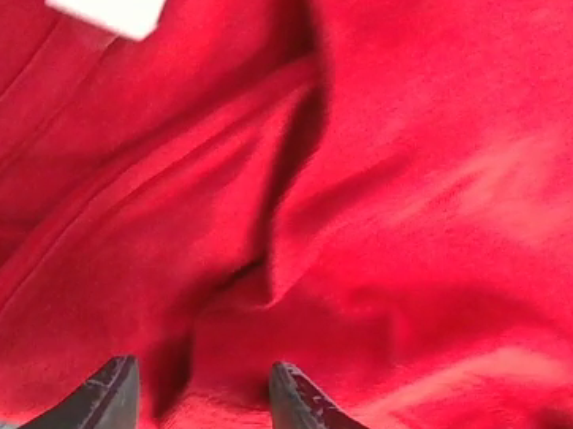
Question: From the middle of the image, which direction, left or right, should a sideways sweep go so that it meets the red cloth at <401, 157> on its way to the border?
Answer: right

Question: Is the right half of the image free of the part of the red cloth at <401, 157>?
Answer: no

